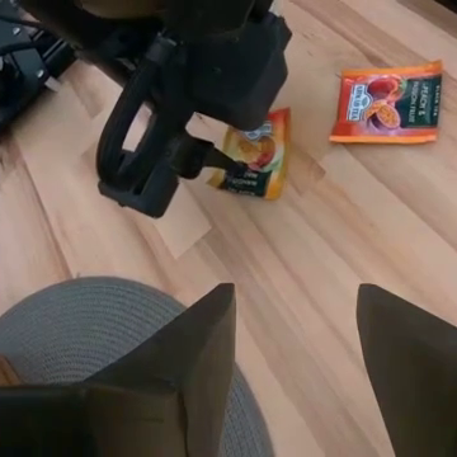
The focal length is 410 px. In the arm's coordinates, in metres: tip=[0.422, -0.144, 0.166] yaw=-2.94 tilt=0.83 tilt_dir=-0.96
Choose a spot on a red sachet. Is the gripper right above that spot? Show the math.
Red sachet: at (386, 103)
Where the gripper would land: (388, 356)
Error right in the image ≈ 0.019 m
Error up in the image ≈ 0.179 m
Image right, in the arm's axes = (cos(yaw), sin(yaw)) = (cos(-2.94), sin(-2.94)) = (-0.980, -0.200)
Image up, in the arm's axes = (-sin(yaw), cos(yaw)) = (0.200, -0.980)
Move = error right × image right + error up × image up = 0.019 × (-0.980, -0.200) + 0.179 × (0.200, -0.980) = (0.017, -0.179) m
New position = tip + move = (0.422, -0.144) + (0.017, -0.179) = (0.439, -0.323) m
Distance to move = √(0.017² + (-0.179)²) = 0.180 m
Lined up (within 0.02 m)? 0.180 ≥ 0.02, so no
